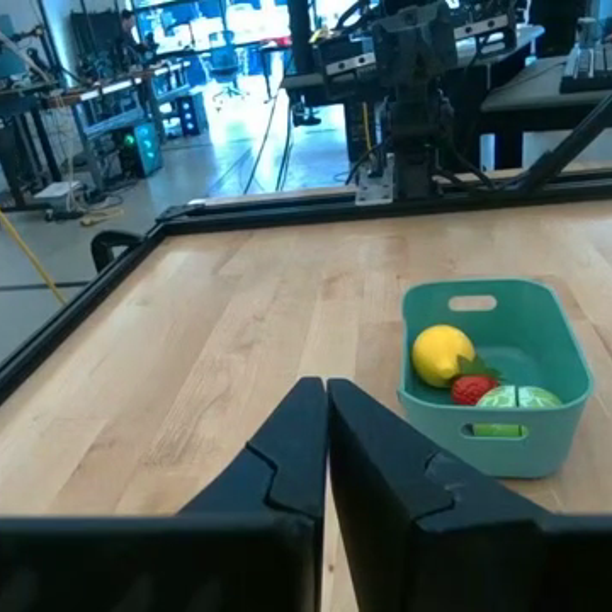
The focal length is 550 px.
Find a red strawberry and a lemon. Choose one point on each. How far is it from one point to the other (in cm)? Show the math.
Red strawberry: at (471, 385), depth: about 34.4 cm
Lemon: at (441, 345), depth: about 37.0 cm
Difference across the image: about 2.6 cm
Depth difference = 37.0 - 34.4 = 2.6 cm
Straight-line distance = sqrt(difference across the image^2 + depth difference^2) = sqrt(2.6^2 + 2.6^2) = 3.7 cm
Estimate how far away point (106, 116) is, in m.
4.32
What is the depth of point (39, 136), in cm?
401.0
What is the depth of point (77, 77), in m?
3.88
